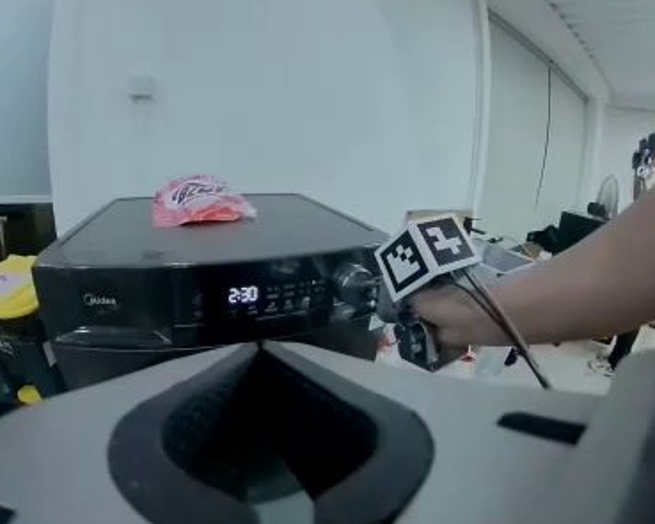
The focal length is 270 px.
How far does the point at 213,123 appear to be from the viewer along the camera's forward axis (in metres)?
0.846

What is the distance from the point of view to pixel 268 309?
0.388 m

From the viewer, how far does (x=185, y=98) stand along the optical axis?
75.7 centimetres

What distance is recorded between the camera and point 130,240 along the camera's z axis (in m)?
0.348

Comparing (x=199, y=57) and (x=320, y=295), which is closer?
(x=320, y=295)

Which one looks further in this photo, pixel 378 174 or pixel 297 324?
pixel 378 174

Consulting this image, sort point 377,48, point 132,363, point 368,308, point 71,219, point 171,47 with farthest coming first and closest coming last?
point 377,48, point 71,219, point 171,47, point 368,308, point 132,363

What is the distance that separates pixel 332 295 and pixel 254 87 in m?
0.875

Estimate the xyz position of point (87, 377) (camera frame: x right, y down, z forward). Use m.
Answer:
(-0.344, 0.202, 0.302)

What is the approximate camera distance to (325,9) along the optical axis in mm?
848

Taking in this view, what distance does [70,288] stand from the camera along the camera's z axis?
24.8cm

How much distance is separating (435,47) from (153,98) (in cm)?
145.9

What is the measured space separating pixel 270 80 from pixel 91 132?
2.409ft

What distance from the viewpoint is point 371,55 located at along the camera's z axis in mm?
1033

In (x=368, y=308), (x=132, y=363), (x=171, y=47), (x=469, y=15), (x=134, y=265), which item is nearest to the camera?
(x=134, y=265)

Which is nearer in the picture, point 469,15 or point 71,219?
point 71,219

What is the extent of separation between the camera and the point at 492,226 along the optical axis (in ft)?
7.444

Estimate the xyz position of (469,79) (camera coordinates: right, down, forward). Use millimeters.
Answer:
(932, -1033, 1378)

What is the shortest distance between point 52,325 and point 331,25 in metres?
1.351

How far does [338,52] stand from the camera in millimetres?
953

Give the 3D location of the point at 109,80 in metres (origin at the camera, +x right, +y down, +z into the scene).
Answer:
(-0.750, -0.629, 0.591)

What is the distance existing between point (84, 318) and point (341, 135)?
1.137 metres

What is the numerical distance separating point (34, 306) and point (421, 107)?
1.846 metres
